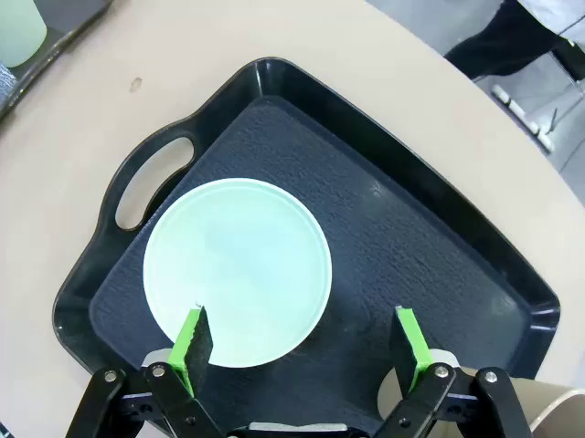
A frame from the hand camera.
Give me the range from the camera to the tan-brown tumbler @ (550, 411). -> around 0.096 m
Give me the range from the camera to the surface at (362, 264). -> around 0.255 m
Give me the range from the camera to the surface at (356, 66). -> around 0.289 m
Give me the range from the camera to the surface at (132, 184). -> around 0.242 m
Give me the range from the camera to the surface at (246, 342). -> around 0.186 m
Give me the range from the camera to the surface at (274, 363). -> around 0.234 m
